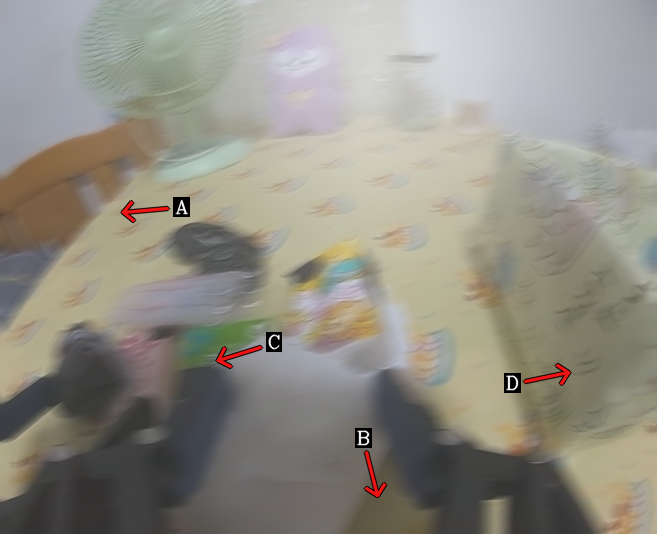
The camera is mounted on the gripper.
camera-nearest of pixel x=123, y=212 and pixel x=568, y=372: Pixel x=568, y=372.
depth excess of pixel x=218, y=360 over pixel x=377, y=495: 3.7 centimeters.
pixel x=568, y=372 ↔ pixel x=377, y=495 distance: 9.5 centimeters.
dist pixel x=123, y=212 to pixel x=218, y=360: 34.5 centimeters.
